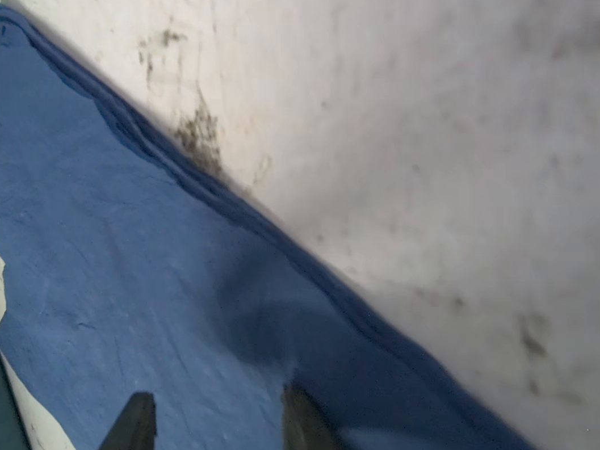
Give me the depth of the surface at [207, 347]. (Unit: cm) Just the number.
11.0
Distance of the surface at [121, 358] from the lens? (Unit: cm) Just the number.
13.9
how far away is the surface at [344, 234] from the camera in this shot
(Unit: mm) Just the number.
79
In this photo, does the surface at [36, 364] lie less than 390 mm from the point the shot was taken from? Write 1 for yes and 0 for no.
1
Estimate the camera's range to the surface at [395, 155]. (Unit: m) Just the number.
0.070
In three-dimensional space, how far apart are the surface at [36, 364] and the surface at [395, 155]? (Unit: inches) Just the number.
8.7
